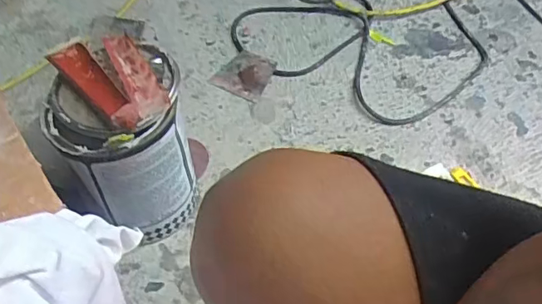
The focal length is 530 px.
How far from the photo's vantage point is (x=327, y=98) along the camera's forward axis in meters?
0.896

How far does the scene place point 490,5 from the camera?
1.051 m

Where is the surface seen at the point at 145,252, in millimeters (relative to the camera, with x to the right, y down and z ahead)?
(-172, 138, 727)

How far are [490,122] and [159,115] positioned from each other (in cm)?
54.3

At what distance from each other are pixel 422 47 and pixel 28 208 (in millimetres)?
737

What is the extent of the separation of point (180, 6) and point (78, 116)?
0.483m

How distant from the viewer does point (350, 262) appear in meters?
0.260

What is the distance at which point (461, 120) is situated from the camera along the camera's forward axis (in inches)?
33.82

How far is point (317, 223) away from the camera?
0.263 metres

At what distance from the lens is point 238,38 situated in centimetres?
97.5

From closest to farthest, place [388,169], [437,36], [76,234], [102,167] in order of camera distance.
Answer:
[388,169]
[76,234]
[102,167]
[437,36]

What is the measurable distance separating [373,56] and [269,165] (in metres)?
0.719

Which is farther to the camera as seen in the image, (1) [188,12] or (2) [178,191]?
(1) [188,12]

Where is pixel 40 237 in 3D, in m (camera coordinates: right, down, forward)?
(-0.178, 0.066, 0.408)

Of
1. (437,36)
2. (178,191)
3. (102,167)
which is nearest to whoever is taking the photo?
(102,167)

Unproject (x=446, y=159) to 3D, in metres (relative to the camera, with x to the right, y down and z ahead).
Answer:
(0.270, 0.011, 0.811)

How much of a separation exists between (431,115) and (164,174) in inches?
17.89

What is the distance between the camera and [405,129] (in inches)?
33.44

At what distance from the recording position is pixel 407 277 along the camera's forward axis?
26.1 centimetres

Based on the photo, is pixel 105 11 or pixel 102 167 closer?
pixel 102 167

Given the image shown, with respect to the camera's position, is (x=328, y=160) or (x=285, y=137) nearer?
(x=328, y=160)

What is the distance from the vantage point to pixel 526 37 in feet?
3.267

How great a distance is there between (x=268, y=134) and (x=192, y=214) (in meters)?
0.186
